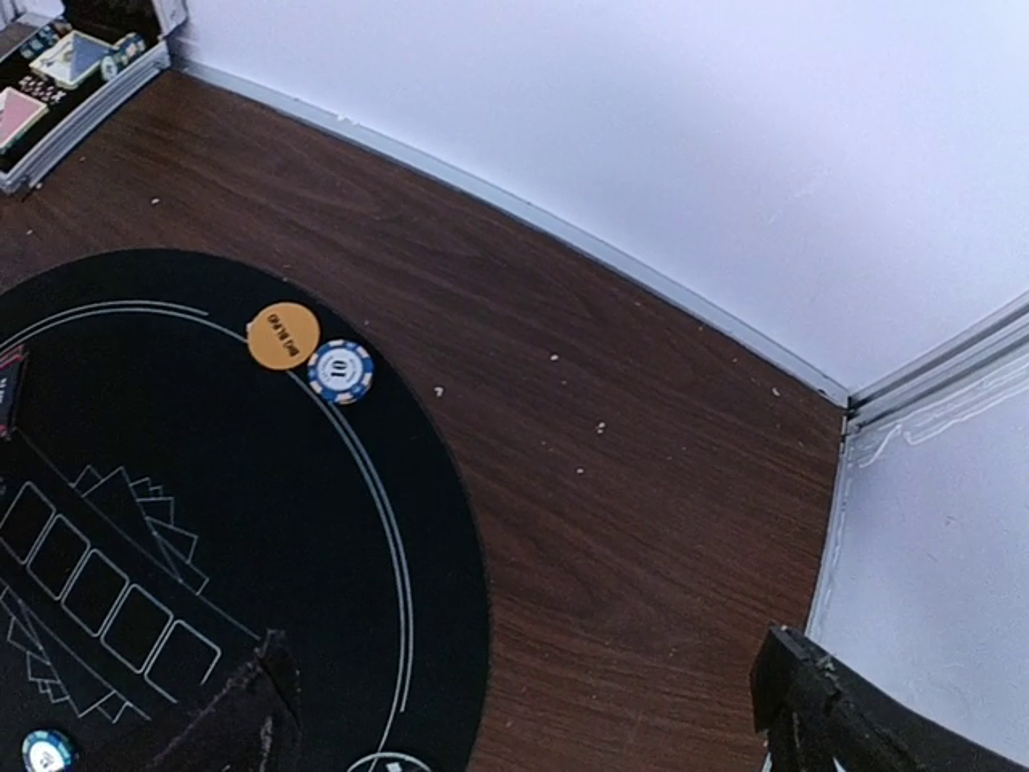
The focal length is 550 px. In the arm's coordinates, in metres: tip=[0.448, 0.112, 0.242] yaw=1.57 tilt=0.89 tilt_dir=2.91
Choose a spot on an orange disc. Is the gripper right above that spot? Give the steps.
Orange disc: at (285, 336)
Spot straight below the gripper: (429, 640)
Error right in the picture ≈ -0.104 m
Error up in the picture ≈ 0.182 m
Picture right, in the arm's axes = (cos(yaw), sin(yaw)) = (cos(1.57), sin(1.57)) = (0.001, 1.000)
Picture up, in the arm's axes = (-sin(yaw), cos(yaw)) = (-1.000, 0.001)
Move = error right · picture right + error up · picture up = -0.104 · (0.001, 1.000) + 0.182 · (-1.000, 0.001) = (-0.182, -0.104) m
Goal = tip + move = (0.448, 0.112) + (-0.182, -0.104) = (0.266, 0.008) m
Distance to move = √((-0.182)² + (-0.104)²) = 0.210 m
Lined up (within 0.02 m)? 0.210 ≥ 0.02, so no
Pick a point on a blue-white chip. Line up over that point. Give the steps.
Blue-white chip: at (340, 370)
Spot straight below the gripper: (429, 640)
Error right in the picture ≈ -0.062 m
Error up in the picture ≈ 0.156 m
Picture right, in the arm's axes = (cos(yaw), sin(yaw)) = (cos(1.57), sin(1.57)) = (0.001, 1.000)
Picture up, in the arm's axes = (-sin(yaw), cos(yaw)) = (-1.000, 0.001)
Move = error right · picture right + error up · picture up = -0.062 · (0.001, 1.000) + 0.156 · (-1.000, 0.001) = (-0.156, -0.062) m
Goal = tip + move = (0.448, 0.112) + (-0.156, -0.062) = (0.292, 0.050) m
Distance to move = √((-0.156)² + (-0.062)²) = 0.168 m
Lined up before moving (within 0.02 m)? 0.168 ≥ 0.02, so no
